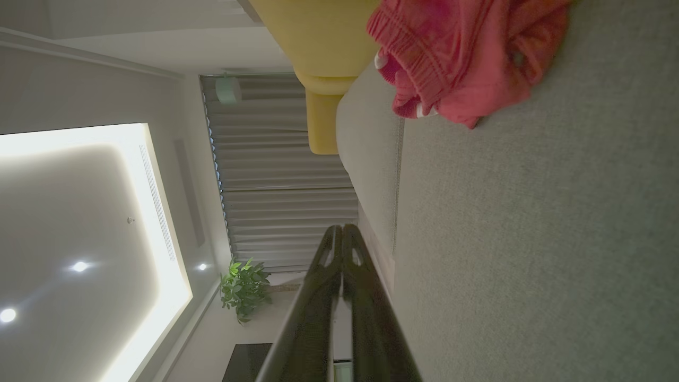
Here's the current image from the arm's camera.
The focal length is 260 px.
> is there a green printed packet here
Nope.
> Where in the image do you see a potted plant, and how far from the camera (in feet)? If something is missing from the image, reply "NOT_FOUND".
x=243, y=287, 11 feet
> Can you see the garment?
Yep.
